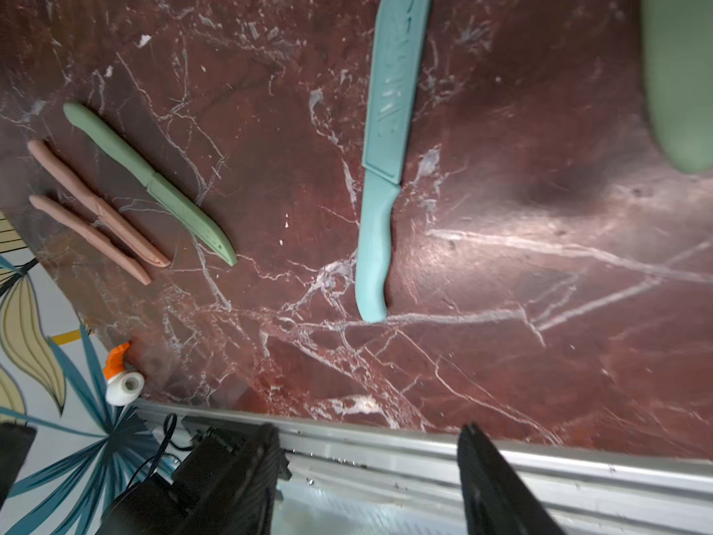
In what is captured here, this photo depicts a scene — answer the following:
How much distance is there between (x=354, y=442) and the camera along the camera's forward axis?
301mm

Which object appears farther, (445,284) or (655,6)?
(445,284)

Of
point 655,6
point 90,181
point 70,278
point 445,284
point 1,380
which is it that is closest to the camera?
point 655,6

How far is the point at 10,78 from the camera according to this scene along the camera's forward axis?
0.950 feet

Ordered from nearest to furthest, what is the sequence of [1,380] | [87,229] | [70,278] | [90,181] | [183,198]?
[183,198] < [90,181] < [87,229] < [70,278] < [1,380]

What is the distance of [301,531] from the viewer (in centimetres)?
47.6

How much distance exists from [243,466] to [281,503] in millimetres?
470

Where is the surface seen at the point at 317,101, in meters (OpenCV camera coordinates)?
(-0.019, -0.077, 0.160)

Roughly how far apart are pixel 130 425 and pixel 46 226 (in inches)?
15.14

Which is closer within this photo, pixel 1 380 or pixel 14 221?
pixel 14 221

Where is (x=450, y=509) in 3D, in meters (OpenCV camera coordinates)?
(0.076, 0.180, 0.269)

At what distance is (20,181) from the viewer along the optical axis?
1.272 ft

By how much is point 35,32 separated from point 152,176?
13.1 cm

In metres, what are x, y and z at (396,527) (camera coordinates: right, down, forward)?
(0.039, 0.236, 0.330)

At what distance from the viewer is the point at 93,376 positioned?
594 millimetres

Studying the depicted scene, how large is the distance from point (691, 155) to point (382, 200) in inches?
4.47

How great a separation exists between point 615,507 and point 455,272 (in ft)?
0.530

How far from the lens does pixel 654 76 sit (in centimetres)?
10.0

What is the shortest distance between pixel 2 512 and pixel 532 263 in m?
0.760

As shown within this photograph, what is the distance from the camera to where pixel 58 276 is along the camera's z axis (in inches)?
18.98

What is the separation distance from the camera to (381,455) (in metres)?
0.287

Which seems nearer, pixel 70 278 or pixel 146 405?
pixel 70 278

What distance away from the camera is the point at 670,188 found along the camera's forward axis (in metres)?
0.111
